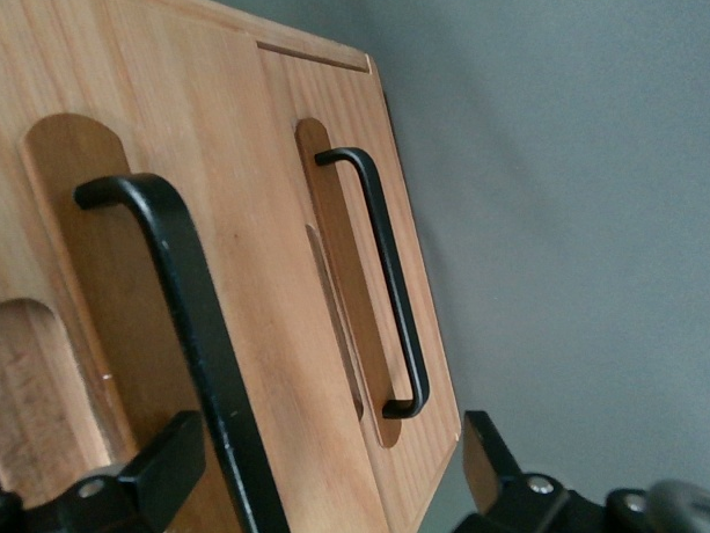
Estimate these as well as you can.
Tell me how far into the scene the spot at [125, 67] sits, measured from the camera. Around 14.5cm.
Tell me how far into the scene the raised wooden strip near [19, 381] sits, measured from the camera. Around 11.3cm.
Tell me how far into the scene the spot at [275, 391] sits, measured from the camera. Around 18.2cm.
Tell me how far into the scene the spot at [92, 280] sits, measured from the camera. Around 12.2cm.
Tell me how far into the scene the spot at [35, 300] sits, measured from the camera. Around 11.3cm.
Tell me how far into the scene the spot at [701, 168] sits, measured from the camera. Around 28.5cm.
